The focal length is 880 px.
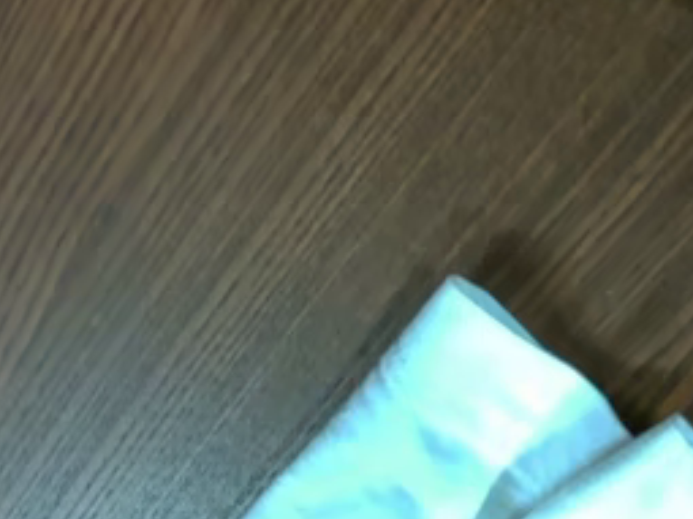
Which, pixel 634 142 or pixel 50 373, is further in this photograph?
pixel 50 373

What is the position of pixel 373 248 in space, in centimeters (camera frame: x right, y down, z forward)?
(0.6, -0.2, 18.3)

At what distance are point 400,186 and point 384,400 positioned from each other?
0.144ft

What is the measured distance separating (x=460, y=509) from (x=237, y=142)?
8.9 cm

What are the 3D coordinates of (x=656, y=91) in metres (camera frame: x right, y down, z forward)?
(0.058, -0.031, 0.160)

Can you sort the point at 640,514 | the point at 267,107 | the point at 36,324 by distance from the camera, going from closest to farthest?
the point at 640,514 → the point at 267,107 → the point at 36,324

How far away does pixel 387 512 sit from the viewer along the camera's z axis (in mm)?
184

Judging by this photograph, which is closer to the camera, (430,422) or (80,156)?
(430,422)

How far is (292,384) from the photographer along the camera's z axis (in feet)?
0.636

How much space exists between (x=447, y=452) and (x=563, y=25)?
0.086 m

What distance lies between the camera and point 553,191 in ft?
0.554

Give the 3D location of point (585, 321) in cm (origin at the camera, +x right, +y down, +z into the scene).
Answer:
(4.7, 1.2, 16.9)

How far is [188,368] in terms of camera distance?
202 millimetres

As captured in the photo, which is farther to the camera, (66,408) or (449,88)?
(66,408)

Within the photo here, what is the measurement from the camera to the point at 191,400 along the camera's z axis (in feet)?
0.667

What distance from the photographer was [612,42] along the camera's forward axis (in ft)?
0.532

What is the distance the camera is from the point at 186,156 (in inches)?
7.73

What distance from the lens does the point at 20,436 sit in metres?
0.221

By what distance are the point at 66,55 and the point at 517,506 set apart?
0.135m

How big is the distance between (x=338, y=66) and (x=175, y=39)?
0.036m

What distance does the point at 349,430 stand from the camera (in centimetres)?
18.6

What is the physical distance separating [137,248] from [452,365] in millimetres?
76

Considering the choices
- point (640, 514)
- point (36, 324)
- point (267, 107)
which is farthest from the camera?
point (36, 324)
